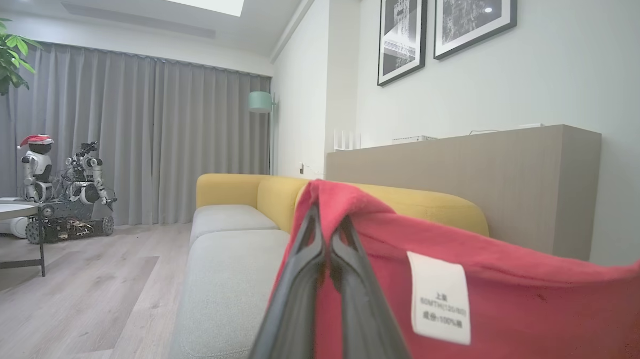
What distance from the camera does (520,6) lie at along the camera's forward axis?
39.87 inches

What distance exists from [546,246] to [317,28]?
2316 mm

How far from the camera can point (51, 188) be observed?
267.6 cm

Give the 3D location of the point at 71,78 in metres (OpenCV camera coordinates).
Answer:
(-2.856, -1.163, 2.972)

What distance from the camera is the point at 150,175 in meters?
3.314

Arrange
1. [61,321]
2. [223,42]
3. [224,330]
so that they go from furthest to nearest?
[223,42]
[61,321]
[224,330]

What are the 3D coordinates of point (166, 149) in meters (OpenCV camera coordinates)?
(-1.970, -0.394, 3.398)

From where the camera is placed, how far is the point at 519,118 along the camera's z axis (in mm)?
1004

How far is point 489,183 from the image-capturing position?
856 millimetres

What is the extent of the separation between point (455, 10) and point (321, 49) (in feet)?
3.894

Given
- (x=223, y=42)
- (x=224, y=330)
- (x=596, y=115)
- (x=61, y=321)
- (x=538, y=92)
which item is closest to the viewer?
(x=224, y=330)

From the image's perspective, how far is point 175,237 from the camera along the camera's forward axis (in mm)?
2701

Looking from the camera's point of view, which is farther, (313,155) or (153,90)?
(153,90)

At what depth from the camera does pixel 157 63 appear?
11.021 ft

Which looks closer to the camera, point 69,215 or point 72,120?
point 69,215

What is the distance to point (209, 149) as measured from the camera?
3615mm

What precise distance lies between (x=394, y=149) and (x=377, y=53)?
101.7 centimetres

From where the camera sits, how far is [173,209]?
3437mm

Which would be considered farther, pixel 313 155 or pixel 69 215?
pixel 69 215

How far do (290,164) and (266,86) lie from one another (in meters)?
1.689

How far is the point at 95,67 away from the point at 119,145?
93.6cm

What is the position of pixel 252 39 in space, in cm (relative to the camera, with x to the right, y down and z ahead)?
(-87.7, -182.4, 345.6)

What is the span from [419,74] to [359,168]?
2.153 feet
